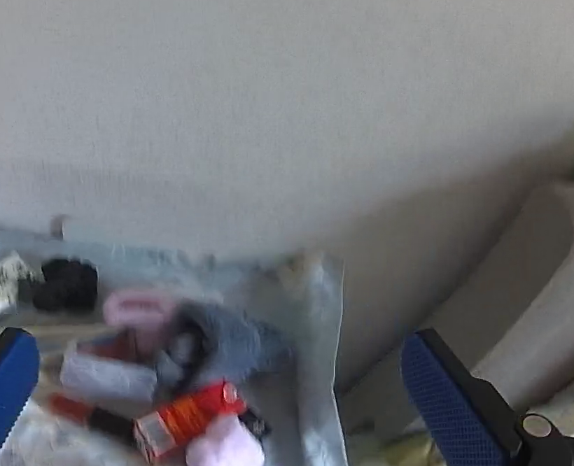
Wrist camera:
Relative to the camera, is the pale bottle @ 106,377 nearer than point 261,241?
yes
How far is point 267,271 from me, looking through this camera? I need it in m.
0.461
Give me the depth of point 99,80. I need it in m.
0.307
Measure how far the pale bottle @ 106,377 and point 167,302 are from each other. I need it in m.
0.085
Which is nearer to us in this shot, point 167,302 or point 283,292?
point 167,302
From where this photo was taken, how far away is point 342,162? I need it in m.
0.378
